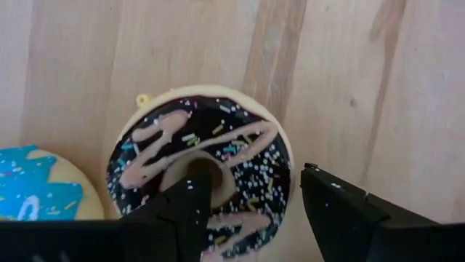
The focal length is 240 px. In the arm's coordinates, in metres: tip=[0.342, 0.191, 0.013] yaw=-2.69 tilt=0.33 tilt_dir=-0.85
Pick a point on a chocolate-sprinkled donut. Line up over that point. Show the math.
Chocolate-sprinkled donut: at (254, 173)
Spot straight below the gripper: (256, 172)
Gap right in the picture ≈ -0.001 m
Gap up in the picture ≈ 0.003 m
Picture right, in the arm's axes = (cos(yaw), sin(yaw)) = (cos(-2.69), sin(-2.69)) = (-0.900, -0.436)
Picture up, in the arm's axes = (-sin(yaw), cos(yaw)) = (0.436, -0.900)
Move = gap right × picture right + gap up × picture up = -0.001 × (-0.900, -0.436) + 0.003 × (0.436, -0.900) = (0.002, -0.002) m
Target = tip + move = (0.342, 0.191) + (0.002, -0.002) = (0.344, 0.189) m
Length of the move = √(0.002² + (-0.002)²) = 0.003 m
Lined up to begin with (within 0.02 m)? 0.003 < 0.02, so yes
